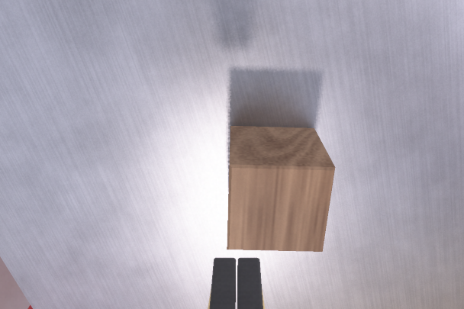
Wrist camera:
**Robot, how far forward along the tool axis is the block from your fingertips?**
52 mm.

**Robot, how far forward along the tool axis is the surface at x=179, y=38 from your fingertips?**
109 mm.

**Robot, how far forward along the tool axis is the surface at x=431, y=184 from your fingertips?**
108 mm.

